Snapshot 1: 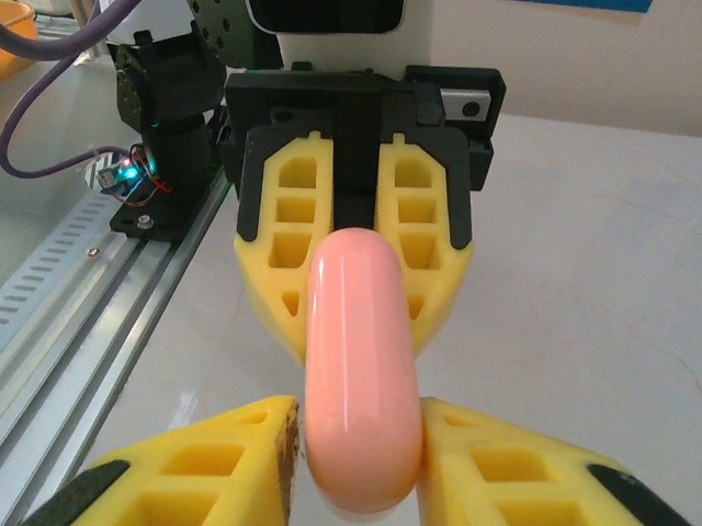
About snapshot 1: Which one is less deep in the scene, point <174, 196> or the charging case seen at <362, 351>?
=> The charging case seen at <362, 351>
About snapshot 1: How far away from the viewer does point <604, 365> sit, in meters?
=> 0.325 m
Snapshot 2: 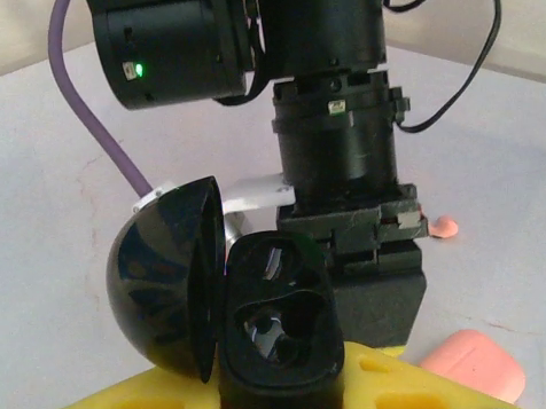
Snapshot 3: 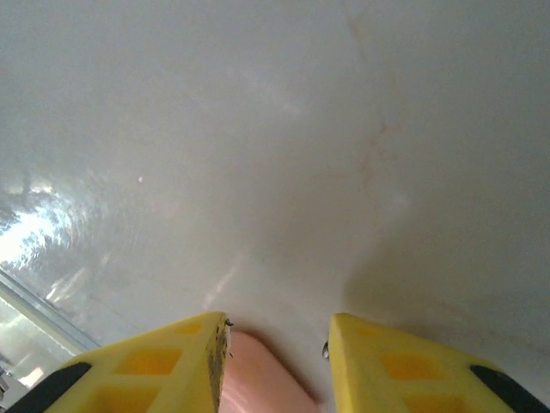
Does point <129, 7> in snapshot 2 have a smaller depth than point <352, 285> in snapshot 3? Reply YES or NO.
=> NO
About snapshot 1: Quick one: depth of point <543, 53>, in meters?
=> 0.619 m
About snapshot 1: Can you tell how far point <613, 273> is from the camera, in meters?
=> 0.397 m
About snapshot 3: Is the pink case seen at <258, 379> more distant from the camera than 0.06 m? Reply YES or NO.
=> YES
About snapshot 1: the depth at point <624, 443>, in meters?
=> 0.283 m
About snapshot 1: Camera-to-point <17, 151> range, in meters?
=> 0.470 m
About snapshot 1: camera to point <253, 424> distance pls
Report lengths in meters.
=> 0.076 m
